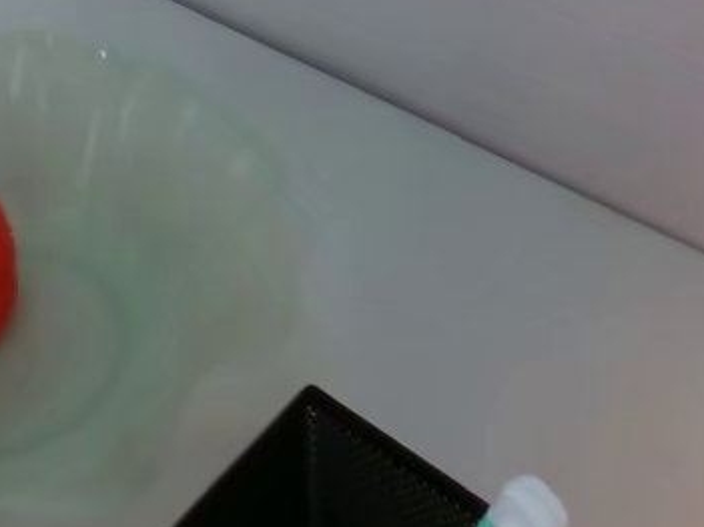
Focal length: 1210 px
the spot at pixel <414, 307> camera range:
46 cm
the spot at pixel <472, 339> camera depth:
45 cm
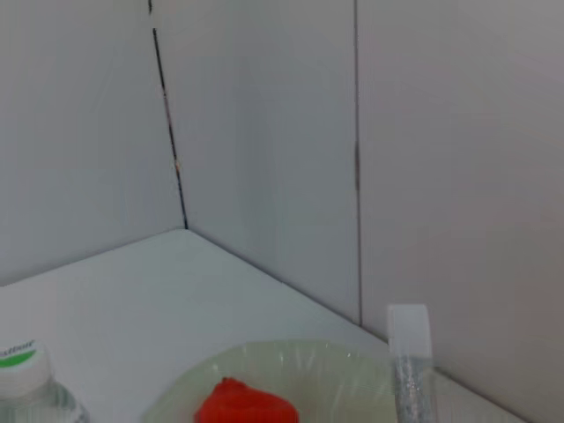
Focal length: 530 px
the spot at pixel <394, 71> camera range:
46 cm
the spot at pixel <85, 144> camera depth:
75 cm
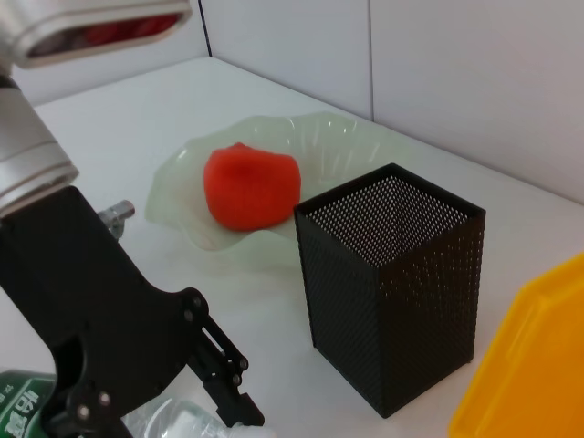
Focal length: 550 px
the spot at pixel <145, 316> camera range:
20 cm
the spot at pixel <538, 303> camera depth:
21 cm
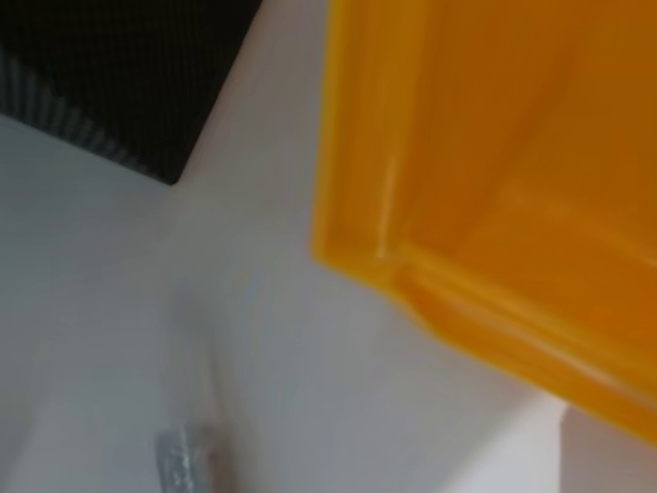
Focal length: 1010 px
the spot at pixel <191, 99> camera range:
23 cm
the spot at pixel <199, 453> camera depth:
22 cm
